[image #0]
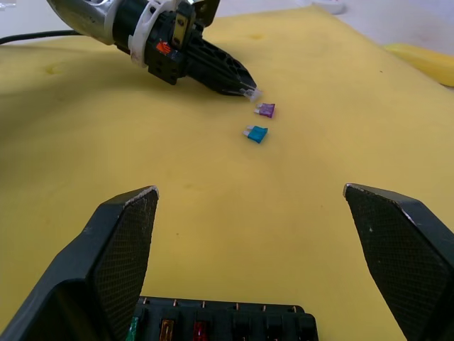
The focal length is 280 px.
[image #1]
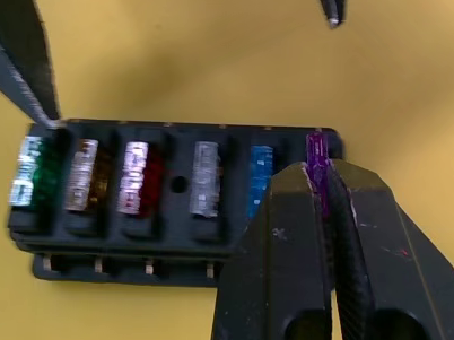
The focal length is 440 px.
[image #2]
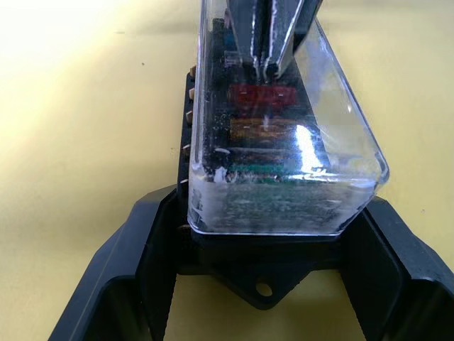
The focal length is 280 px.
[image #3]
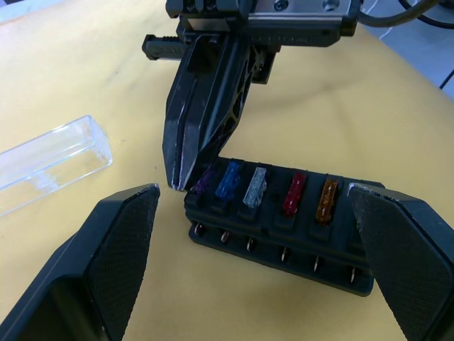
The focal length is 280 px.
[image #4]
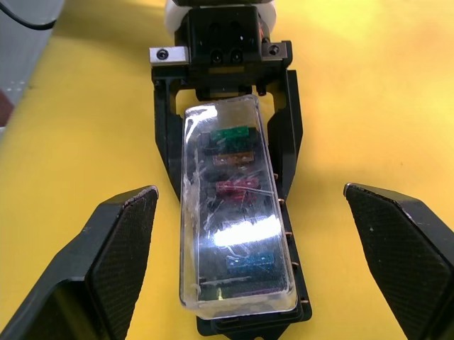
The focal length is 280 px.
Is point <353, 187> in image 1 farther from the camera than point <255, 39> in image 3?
no

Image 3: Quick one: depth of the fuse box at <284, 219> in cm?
12.7 centimetres

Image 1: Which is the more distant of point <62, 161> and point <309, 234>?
point <62, 161>

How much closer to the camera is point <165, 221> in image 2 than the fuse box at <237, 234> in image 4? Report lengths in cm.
3.9 centimetres

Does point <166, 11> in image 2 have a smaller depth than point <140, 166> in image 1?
no

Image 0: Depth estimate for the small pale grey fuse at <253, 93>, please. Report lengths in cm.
27.6 centimetres

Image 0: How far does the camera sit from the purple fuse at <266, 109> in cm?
26.5 centimetres

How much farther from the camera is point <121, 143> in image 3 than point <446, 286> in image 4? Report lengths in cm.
15.2 centimetres

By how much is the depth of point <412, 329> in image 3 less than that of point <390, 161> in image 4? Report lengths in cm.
10.8 centimetres

